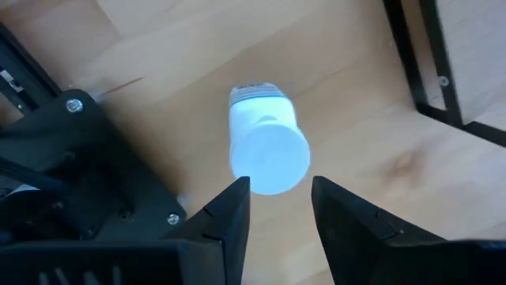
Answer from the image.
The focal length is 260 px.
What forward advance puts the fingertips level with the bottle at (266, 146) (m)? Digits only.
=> 0.015
